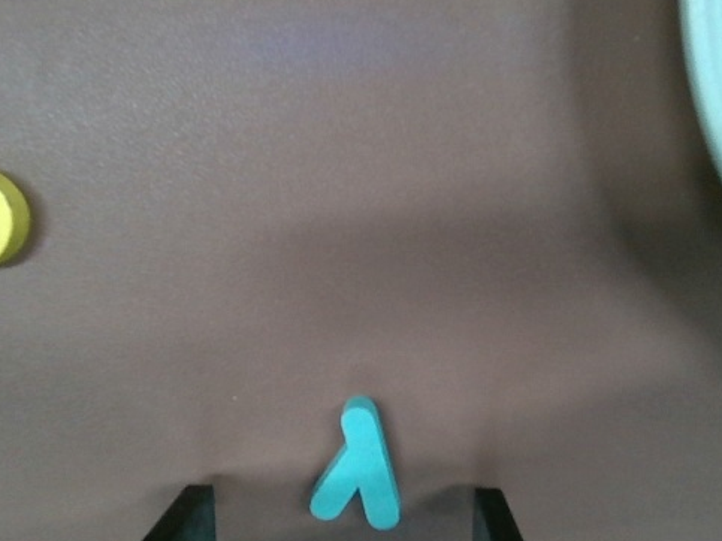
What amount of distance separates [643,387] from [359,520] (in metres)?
0.084

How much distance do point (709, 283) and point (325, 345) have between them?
98 mm

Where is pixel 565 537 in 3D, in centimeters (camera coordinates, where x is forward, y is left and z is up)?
(15.5, -5.7, -7.5)

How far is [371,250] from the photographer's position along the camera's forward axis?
0.144m

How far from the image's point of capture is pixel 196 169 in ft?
0.465

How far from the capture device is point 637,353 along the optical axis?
0.145m

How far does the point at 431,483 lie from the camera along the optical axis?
153mm

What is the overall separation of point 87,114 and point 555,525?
160 millimetres

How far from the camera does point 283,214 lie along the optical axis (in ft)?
0.469

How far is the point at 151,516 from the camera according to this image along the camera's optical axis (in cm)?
15.7

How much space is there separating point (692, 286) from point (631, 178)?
0.032 metres

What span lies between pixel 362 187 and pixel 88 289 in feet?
0.239

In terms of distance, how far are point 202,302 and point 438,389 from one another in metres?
0.064

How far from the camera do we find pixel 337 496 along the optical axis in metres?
0.148

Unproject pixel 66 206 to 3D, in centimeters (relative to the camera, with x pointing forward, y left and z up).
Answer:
(14.4, 7.1, 1.5)

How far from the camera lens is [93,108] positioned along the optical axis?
140 mm

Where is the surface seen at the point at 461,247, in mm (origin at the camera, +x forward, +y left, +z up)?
(143, -25, 6)

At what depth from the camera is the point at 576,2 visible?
0.435ft
